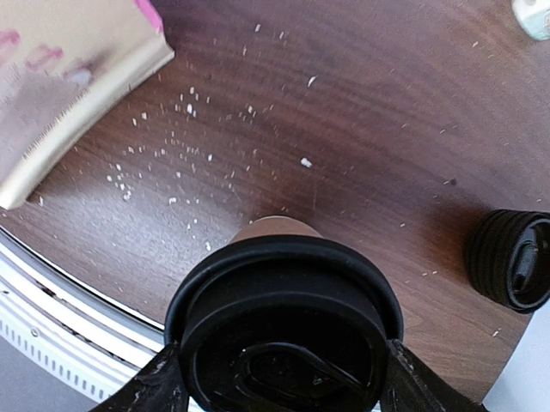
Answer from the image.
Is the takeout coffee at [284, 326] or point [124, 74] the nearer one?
the takeout coffee at [284, 326]
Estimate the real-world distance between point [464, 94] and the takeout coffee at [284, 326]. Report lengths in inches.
11 in
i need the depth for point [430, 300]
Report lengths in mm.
249 mm
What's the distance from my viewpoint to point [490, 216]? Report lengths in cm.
23 cm
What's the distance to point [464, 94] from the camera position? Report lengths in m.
0.23 m
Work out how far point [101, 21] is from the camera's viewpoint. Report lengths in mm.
116 mm
